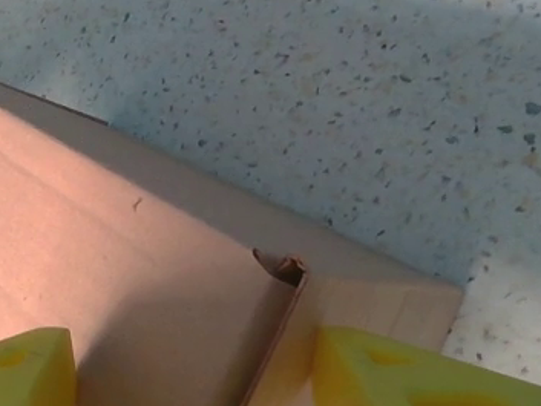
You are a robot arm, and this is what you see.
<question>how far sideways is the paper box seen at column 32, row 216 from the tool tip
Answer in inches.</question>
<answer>1.2 in left, roughly.</answer>
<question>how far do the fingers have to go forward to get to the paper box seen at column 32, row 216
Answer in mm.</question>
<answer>27 mm ahead.</answer>
